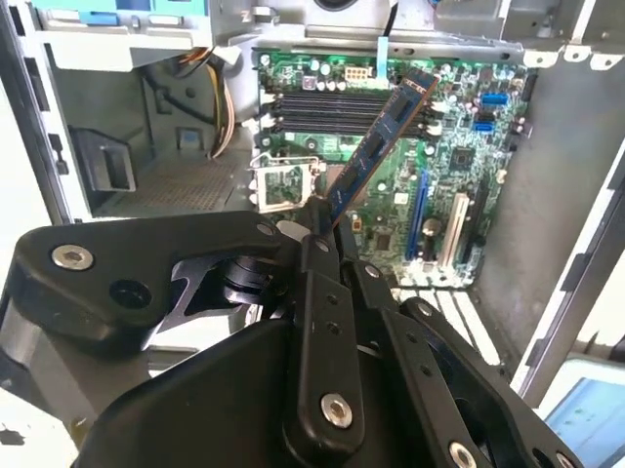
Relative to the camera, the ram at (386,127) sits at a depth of 135 mm.
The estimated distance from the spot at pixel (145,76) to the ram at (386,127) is 297 mm.
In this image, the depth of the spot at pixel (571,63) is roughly 294 mm.
